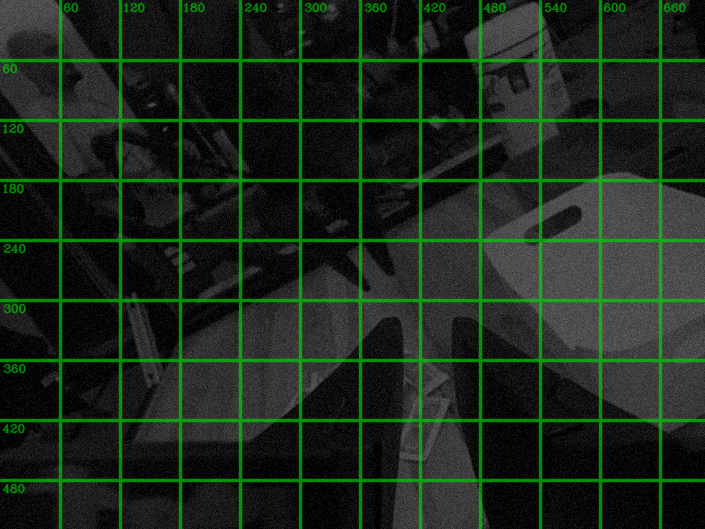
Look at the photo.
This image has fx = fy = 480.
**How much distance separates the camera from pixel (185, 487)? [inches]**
1.4 inches

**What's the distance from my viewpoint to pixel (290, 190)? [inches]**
12.0 inches

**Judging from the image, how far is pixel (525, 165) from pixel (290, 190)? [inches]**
13.5 inches

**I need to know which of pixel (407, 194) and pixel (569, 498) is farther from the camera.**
pixel (407, 194)

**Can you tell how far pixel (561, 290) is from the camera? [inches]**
16.0 inches

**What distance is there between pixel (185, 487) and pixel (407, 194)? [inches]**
31.1 inches

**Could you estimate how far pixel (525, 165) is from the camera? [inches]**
21.4 inches

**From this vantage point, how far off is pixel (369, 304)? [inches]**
23.5 inches

